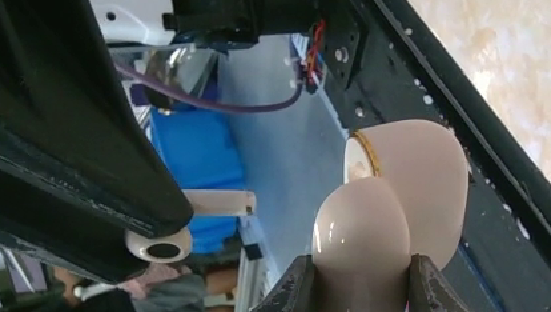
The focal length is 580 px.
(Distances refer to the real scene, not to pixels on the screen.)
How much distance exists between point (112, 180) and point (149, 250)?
0.79 inches

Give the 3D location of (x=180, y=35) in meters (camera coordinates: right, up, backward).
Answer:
(-0.075, 0.099, -0.503)

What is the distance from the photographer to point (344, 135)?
0.56m

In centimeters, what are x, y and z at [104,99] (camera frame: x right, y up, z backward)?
(-3.9, 1.3, -14.6)

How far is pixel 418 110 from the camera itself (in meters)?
0.43

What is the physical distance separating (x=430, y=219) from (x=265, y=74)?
64.3 cm

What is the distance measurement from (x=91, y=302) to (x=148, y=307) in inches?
11.90

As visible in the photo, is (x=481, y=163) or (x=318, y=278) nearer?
(x=318, y=278)

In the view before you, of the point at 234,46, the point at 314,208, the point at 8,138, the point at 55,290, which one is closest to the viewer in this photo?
the point at 8,138

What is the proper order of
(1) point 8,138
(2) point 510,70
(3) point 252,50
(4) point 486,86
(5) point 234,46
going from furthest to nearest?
(3) point 252,50, (5) point 234,46, (4) point 486,86, (2) point 510,70, (1) point 8,138

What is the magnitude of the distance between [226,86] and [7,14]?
82.0 centimetres

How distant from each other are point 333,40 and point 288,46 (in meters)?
0.14

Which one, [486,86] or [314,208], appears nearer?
[486,86]

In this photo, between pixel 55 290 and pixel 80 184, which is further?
pixel 55 290

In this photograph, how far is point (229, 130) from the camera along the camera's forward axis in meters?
0.97

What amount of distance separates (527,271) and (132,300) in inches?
131.13

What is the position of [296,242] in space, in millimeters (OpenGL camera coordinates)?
(29, -112, -757)

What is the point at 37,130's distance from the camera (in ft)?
0.40

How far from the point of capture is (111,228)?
0.15 m

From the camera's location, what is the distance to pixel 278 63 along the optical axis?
709 millimetres

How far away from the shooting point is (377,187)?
0.417 feet

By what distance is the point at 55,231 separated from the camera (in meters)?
0.14

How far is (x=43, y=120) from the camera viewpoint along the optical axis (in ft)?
0.42
